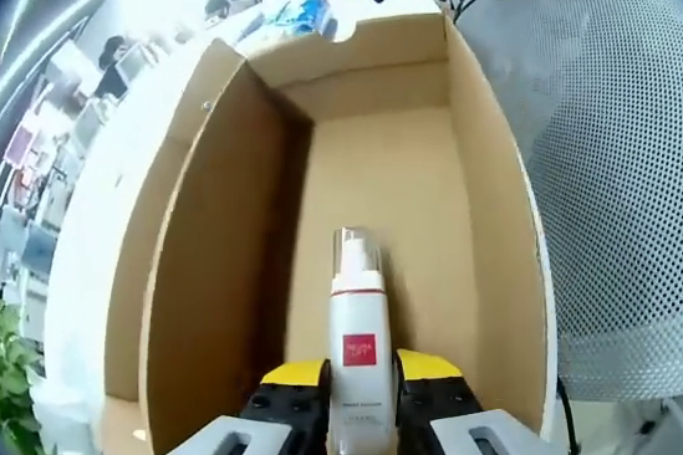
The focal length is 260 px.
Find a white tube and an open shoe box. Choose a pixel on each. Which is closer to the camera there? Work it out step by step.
White tube: pixel (360, 347), depth ≈ 10.6 cm
Open shoe box: pixel (368, 175), depth ≈ 19.2 cm
Compare the depths: 10.6 < 19.2
Closer to the camera: white tube
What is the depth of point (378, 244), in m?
0.171
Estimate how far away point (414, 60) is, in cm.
15.7
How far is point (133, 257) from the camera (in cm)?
19.1
